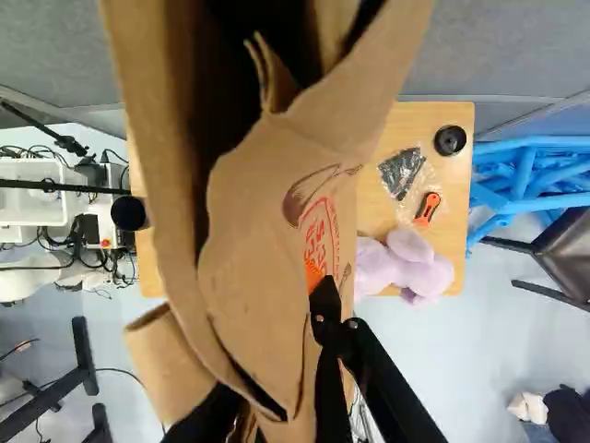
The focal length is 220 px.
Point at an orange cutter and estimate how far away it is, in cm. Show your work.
Position in the image: (430, 200)
Edges: (418, 225), (435, 192)
Apparent size = sqrt((435 - 418)**2 + (225 - 192)**2) = 37 px
Actual size ~ 10.9 cm
Depth = focal length * actual size / apparent size = 220 * 10.9 / 37 = 64.8 cm
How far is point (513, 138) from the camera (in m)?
1.115
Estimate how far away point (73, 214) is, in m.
0.716
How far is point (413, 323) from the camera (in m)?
1.450
